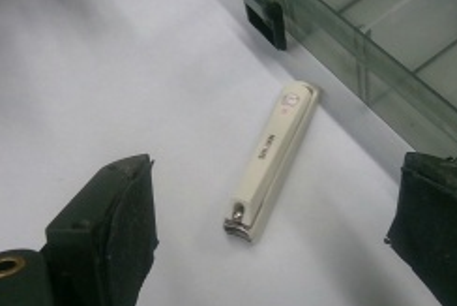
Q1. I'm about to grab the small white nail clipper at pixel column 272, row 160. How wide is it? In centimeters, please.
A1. 1.5 centimeters

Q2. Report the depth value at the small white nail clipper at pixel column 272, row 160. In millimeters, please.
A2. 152 millimeters

